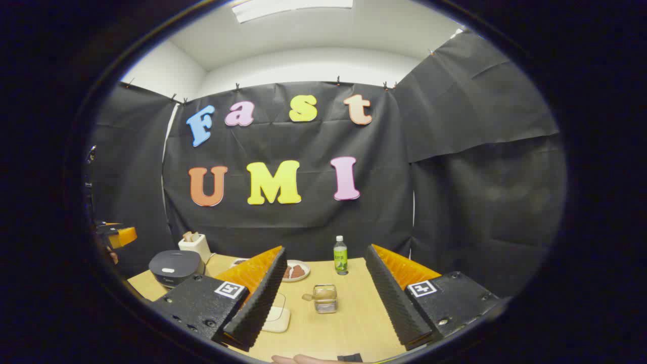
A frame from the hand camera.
What's the camera's distance to the spot at pixel column 315, row 69, in millimeters? Use a full sentence.
The distance between the camera and the spot at pixel column 315, row 69 comes out to 1243 mm.
What's the camera's distance to the spot at pixel column 301, row 273, in millimeters? Use a full sentence.
The distance between the camera and the spot at pixel column 301, row 273 comes out to 667 mm.
What's the camera's distance to the spot at pixel column 382, row 188, in millimeters? Use a full sentence.
The distance between the camera and the spot at pixel column 382, row 188 comes out to 1007 mm.
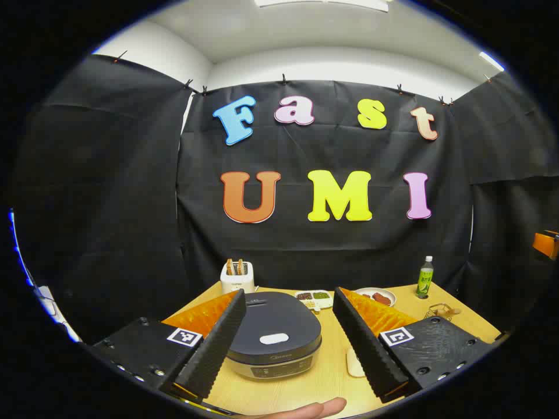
What's the camera's distance to the spot at pixel column 407, row 93, in millimeters? Use a full sentence.
The distance between the camera and the spot at pixel column 407, row 93 comes out to 778 mm.
What's the camera's distance to the spot at pixel column 177, row 156, in millimeters? Use a full sentence.
The distance between the camera and the spot at pixel column 177, row 156 comes out to 935 mm.
What's the camera's distance to the spot at pixel column 220, row 149, in millimeters? Use a full sentence.
The distance between the camera and the spot at pixel column 220, row 149 comes out to 945 mm.
